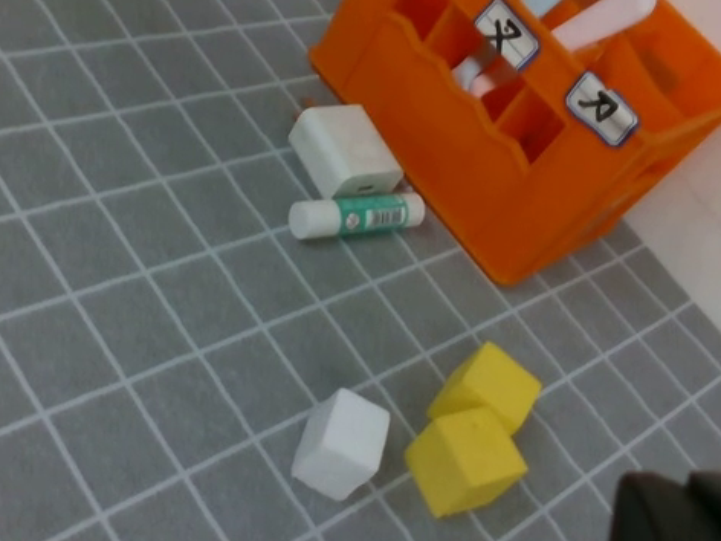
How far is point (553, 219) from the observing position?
499 mm

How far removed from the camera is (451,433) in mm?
413

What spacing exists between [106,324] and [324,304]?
115 millimetres

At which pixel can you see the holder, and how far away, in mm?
[559,197], 494 mm

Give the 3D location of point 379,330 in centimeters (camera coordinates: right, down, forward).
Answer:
(1.0, 3.1, 47.6)

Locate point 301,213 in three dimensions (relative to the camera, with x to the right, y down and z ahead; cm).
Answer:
(-3.0, -3.0, 47.7)

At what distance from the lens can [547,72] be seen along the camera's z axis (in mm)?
485

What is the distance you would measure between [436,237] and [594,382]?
121mm

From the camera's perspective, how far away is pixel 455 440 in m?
0.41

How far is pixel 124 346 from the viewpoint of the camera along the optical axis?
0.40 m

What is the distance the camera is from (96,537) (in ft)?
1.14

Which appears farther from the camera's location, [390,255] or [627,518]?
[390,255]

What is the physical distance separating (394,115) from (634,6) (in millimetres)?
143

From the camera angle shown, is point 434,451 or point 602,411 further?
point 602,411

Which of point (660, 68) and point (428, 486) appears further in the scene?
point (660, 68)

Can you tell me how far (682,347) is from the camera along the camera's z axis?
582mm

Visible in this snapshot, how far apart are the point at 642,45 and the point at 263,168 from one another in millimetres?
250

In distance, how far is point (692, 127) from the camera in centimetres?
49.1
